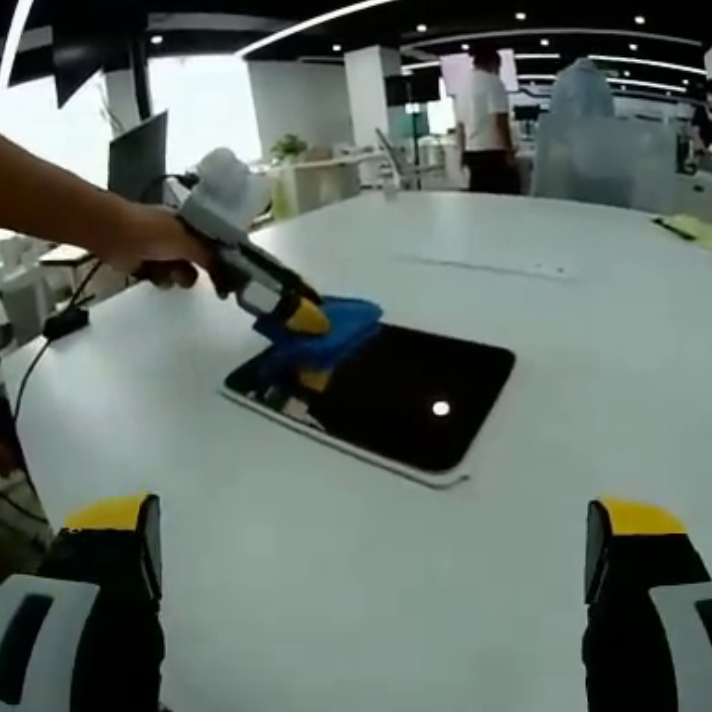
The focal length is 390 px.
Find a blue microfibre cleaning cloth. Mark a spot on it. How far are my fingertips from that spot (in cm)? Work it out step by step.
Where the fingertips would meet: pixel (387, 485), depth ≈ 12.8 cm
Blue microfibre cleaning cloth: pixel (356, 318), depth ≈ 39.1 cm
Ahead = object depth - fingertip depth = 39.1 - 12.8 = 26.3 cm
Right of the fingertips ≈ -1.0 cm
Down from the fingertips ≈ -6.2 cm
Straight-line distance = √(ahead² + right² + down²) = √(26.3² + (-1.0)² + (-6.2)²) = 27.0 cm
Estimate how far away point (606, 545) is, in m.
0.068
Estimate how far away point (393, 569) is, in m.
0.175
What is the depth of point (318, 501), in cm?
22.3
